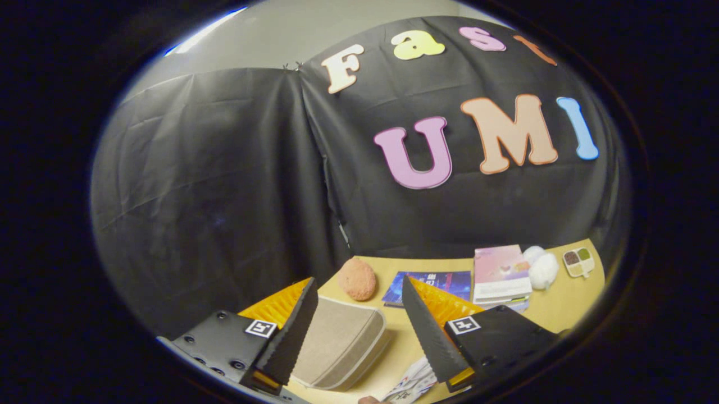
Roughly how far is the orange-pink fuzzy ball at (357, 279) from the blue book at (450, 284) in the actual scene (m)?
~0.297 metres
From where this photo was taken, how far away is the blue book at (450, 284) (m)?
~0.470 metres
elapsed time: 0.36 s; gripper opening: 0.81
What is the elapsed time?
The elapsed time is 0.36 s.
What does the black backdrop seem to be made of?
It seems to be made of fabric.
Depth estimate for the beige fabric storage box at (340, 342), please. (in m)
~0.248 metres
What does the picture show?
A fisheye view shows a gripper's two jaws over a light wooden table holding various items, with a black curtain behind it decorated with colorful letters.
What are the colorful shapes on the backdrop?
They are letters.
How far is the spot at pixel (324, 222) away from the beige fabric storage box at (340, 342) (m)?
~0.706 metres
